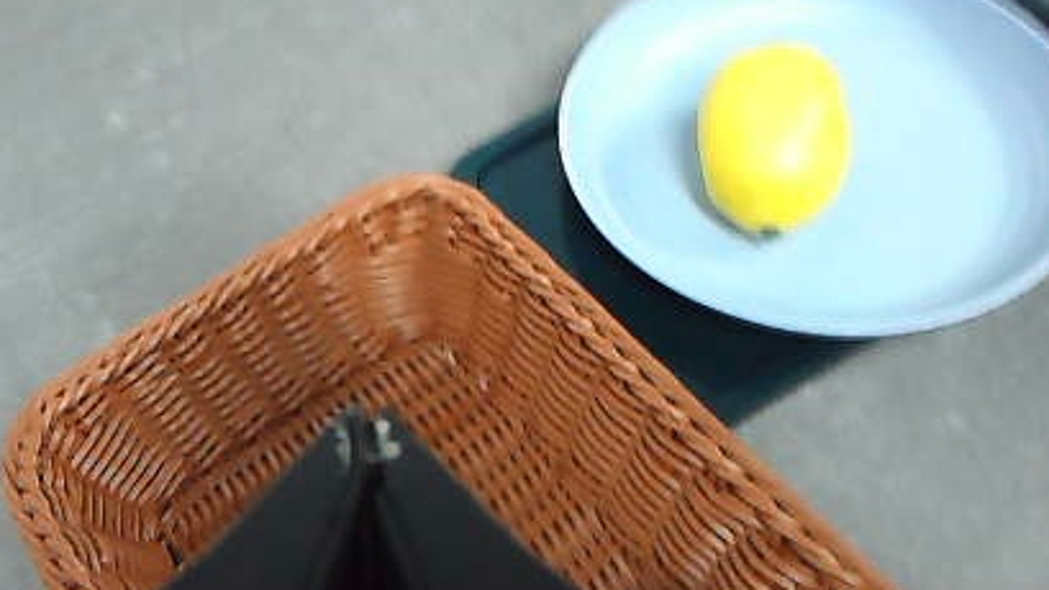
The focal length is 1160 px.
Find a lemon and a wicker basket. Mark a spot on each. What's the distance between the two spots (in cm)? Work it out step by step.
Lemon: at (775, 134), depth ≈ 44.4 cm
Wicker basket: at (406, 301), depth ≈ 46.0 cm
Gap in the image plane ≈ 15.4 cm
Depth gap = 46.0 − 44.4 = 1.6 cm
Straight-line distance = √(gap in the image plane² + depth gap²) = √(15.4² + 1.6²) = 15.5 cm
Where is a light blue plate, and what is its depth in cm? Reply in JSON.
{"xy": [970, 193], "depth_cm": 46.7}
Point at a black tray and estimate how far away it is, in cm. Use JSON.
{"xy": [737, 365], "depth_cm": 44.0}
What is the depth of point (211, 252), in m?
0.52
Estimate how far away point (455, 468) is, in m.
0.42
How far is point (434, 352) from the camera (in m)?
0.46
